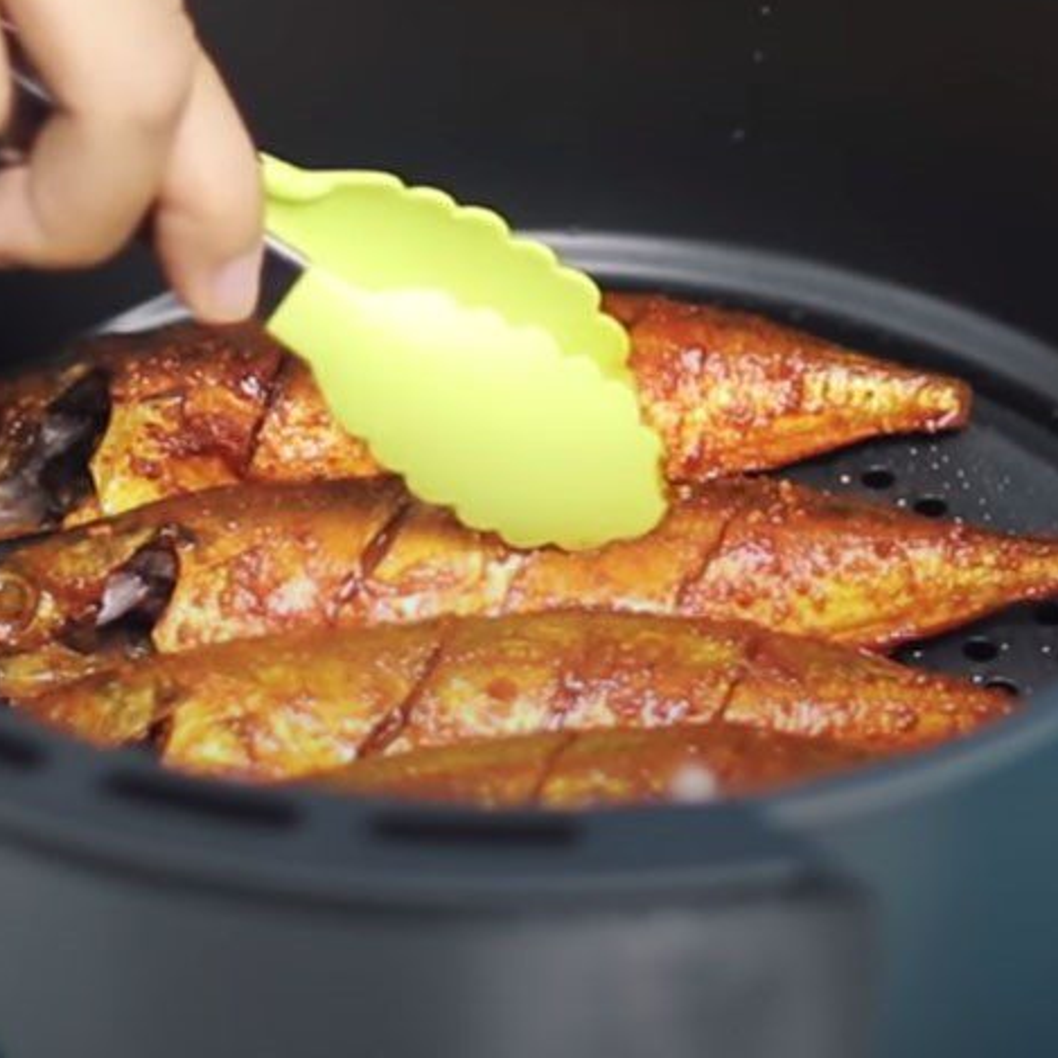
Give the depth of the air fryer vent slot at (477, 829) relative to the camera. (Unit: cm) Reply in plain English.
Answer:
The range from the camera to the air fryer vent slot at (477, 829) is 49.7 centimetres.
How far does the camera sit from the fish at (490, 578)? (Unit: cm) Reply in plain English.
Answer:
The fish at (490, 578) is at a depth of 65.1 centimetres.
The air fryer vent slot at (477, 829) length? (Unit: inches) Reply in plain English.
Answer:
The estimated length of the air fryer vent slot at (477, 829) is 0.9 inches.
